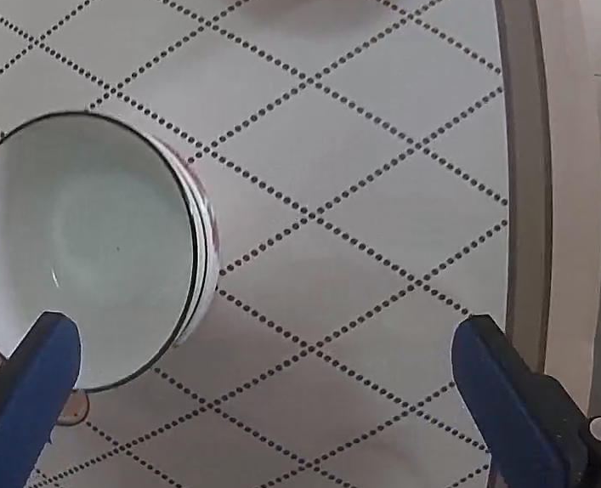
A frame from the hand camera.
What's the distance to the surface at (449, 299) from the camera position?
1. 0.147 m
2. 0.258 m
2
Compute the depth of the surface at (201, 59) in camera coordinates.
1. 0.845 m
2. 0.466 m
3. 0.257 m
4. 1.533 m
3
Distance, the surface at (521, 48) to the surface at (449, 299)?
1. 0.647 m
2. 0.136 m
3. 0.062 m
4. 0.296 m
2
